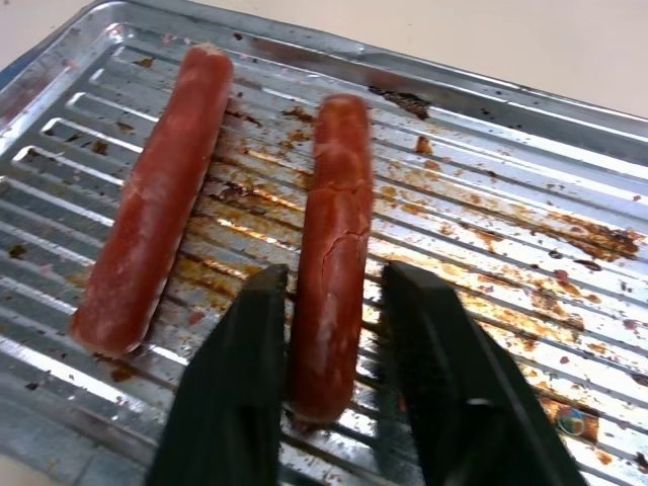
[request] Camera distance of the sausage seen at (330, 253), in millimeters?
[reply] 93 mm
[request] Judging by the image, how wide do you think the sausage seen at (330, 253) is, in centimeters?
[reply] 1.5 cm
